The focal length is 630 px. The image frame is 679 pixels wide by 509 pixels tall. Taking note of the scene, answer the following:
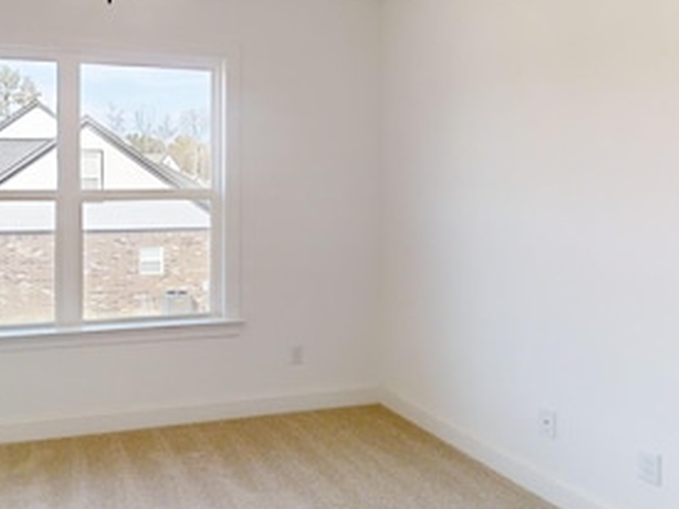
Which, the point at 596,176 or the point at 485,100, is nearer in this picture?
the point at 596,176

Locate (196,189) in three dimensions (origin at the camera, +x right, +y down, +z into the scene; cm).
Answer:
(-87, -39, 366)

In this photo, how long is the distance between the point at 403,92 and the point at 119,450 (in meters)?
2.62

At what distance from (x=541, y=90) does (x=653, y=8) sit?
543 millimetres

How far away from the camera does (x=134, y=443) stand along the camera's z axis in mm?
3191

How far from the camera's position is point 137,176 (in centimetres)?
347

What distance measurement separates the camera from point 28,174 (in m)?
3.13

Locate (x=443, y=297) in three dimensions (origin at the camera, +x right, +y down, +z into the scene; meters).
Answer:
(0.52, 0.24, 3.73)

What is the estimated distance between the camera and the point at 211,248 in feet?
12.2

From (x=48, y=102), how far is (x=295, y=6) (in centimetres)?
159

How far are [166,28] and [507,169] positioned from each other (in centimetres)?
194

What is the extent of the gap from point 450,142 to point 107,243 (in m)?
1.97

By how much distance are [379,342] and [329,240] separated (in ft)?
2.41

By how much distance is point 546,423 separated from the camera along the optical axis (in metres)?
3.13

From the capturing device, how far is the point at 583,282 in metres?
2.96

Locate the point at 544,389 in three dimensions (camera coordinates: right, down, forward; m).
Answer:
(0.86, 0.60, 3.15)

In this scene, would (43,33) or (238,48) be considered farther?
(238,48)

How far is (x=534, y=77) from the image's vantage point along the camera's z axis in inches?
124

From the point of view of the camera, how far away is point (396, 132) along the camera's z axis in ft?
13.2

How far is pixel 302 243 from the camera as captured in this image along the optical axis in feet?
12.9
